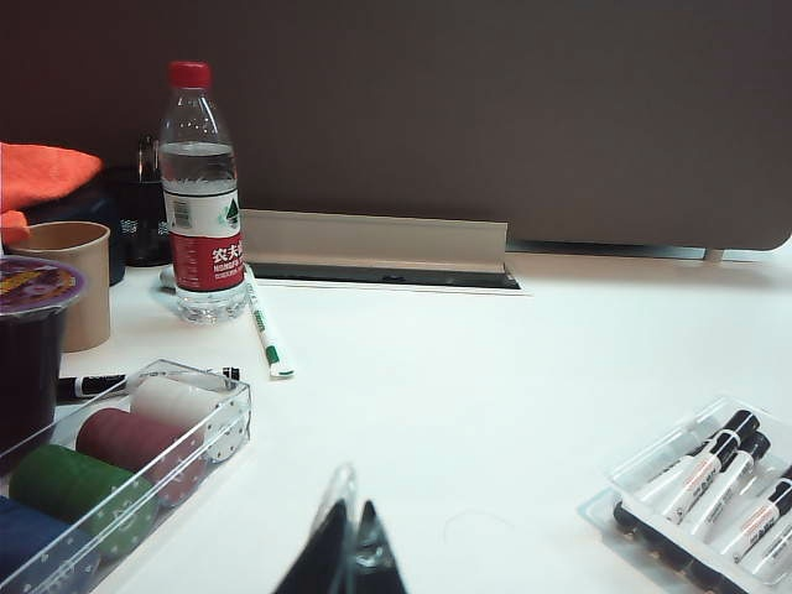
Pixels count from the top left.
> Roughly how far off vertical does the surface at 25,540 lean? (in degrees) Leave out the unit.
86
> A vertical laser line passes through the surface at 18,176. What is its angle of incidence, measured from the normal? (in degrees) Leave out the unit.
16
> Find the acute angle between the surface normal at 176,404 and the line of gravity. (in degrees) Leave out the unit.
21
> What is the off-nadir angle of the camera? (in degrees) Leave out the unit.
67
